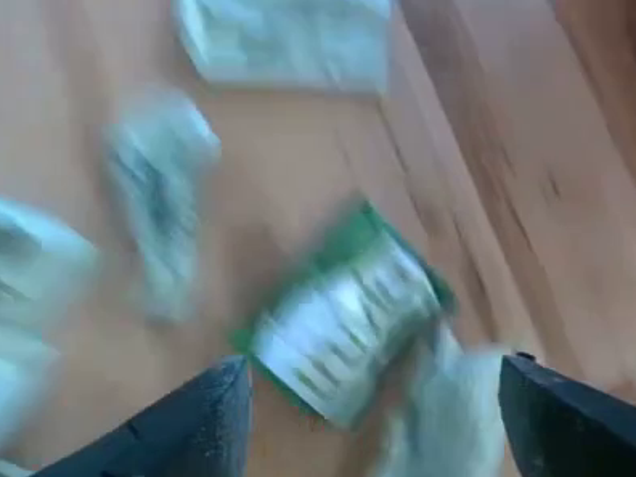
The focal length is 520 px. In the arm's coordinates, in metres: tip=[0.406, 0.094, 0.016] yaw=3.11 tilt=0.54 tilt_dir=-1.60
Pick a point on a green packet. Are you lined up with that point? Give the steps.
Green packet: at (341, 334)
Going straight down, the gripper lands at: (374, 375)
Error right in the picture ≈ -0.008 m
Error up in the picture ≈ 0.010 m
Picture right, in the arm's axes = (cos(yaw), sin(yaw)) = (cos(3.11), sin(3.11)) = (-1.000, 0.032)
Picture up, in the arm's axes = (-sin(yaw), cos(yaw)) = (-0.032, -1.000)
Move = error right * picture right + error up * picture up = -0.008 * (-1.000, 0.032) + 0.010 * (-0.032, -1.000) = (0.008, -0.010) m
Goal = tip + move = (0.406, 0.094) + (0.008, -0.010) = (0.414, 0.084) m
Length of the move = sqrt(0.008^2 + (-0.010)^2) = 0.013 m
Lined up (within 0.02 m)? 0.013 < 0.02, so yes
